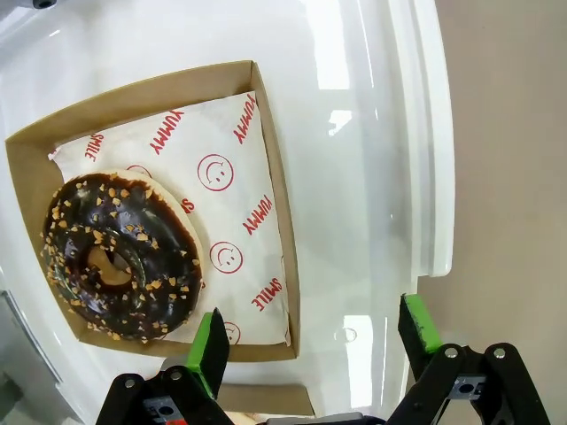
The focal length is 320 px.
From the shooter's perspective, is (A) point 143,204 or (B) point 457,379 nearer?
(B) point 457,379

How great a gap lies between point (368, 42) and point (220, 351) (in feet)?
0.473

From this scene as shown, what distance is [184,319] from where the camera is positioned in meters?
0.150

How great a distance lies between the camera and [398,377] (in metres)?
0.166

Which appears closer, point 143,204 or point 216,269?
point 143,204

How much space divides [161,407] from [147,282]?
0.061 meters

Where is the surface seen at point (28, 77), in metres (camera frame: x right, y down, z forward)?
(-0.153, -0.084, 0.136)

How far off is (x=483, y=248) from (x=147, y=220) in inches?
6.71

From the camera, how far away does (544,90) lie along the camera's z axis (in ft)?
0.392

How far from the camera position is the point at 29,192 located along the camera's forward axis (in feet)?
0.448

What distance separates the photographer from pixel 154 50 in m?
0.127

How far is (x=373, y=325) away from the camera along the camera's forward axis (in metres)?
0.164

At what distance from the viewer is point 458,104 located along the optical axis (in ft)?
0.425

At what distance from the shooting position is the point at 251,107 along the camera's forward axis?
0.132 metres

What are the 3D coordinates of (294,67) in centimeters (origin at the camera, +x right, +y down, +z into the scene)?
(0.5, -6.3, 12.5)

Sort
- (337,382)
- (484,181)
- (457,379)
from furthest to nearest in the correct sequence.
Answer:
1. (337,382)
2. (484,181)
3. (457,379)

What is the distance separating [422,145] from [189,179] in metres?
0.104
